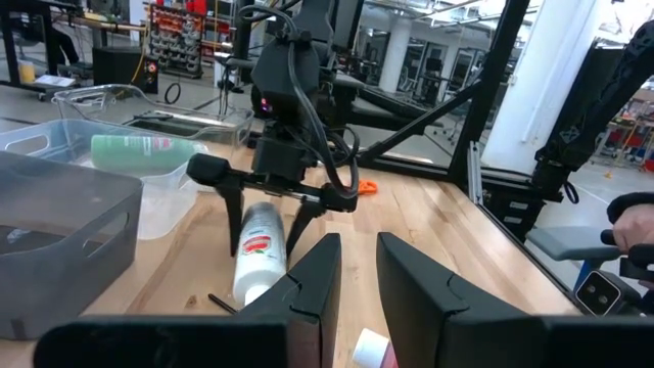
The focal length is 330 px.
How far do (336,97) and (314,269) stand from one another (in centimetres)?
110.3

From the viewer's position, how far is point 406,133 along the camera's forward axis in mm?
749

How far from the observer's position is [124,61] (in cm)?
358.1

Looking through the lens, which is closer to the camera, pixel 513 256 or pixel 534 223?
pixel 513 256

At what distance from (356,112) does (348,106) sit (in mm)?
46

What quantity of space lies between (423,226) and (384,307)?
47.3 centimetres

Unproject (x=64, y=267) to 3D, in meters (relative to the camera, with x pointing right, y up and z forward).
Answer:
(-0.193, -0.058, 0.239)

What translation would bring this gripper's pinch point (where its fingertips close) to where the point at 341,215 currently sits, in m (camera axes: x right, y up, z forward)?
(0.009, -0.024, 0.418)

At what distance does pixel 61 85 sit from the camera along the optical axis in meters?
3.336

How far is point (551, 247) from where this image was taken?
0.590 meters

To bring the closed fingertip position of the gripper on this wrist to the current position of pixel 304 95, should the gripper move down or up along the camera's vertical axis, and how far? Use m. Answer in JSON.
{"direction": "up", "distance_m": 0.100}

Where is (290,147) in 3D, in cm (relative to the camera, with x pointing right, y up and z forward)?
(-3.7, 3.8, 31.6)

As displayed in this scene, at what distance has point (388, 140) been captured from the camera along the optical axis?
29.56 inches

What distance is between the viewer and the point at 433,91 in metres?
3.945

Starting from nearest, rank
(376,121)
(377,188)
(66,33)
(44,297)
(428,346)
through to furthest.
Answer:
(428,346)
(44,297)
(377,188)
(376,121)
(66,33)

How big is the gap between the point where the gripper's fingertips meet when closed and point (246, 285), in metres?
0.192

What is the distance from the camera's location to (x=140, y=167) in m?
0.483

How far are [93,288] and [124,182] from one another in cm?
9.8

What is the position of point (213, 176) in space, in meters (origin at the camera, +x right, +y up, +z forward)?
(-0.120, 0.012, 0.340)

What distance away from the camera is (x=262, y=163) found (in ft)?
1.052

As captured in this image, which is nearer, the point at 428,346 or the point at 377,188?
the point at 428,346

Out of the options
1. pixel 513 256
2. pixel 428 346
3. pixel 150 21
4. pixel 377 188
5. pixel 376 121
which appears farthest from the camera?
pixel 150 21

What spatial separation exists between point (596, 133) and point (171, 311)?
0.925m

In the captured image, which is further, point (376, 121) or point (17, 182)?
point (376, 121)

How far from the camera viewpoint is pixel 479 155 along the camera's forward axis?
769 millimetres

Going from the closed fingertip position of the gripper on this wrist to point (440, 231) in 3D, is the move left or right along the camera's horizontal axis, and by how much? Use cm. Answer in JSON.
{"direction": "right", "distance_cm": 17.3}

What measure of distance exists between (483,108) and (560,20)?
114.67 inches
